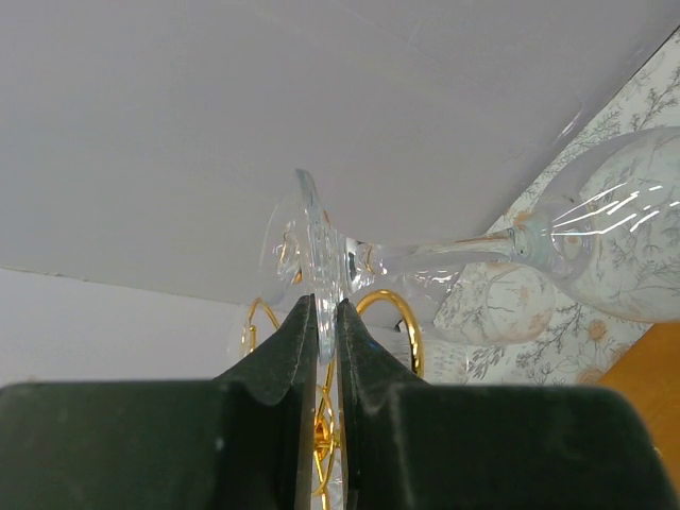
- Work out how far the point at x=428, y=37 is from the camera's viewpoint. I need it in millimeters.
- 398 millimetres.
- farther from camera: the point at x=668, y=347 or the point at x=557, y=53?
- The point at x=557, y=53.
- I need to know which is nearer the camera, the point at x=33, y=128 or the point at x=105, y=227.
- The point at x=33, y=128.
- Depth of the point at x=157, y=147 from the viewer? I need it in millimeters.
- 433 millimetres.
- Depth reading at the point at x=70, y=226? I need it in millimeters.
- 484 millimetres.
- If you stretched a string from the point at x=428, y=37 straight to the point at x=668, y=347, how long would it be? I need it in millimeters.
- 346 millimetres.
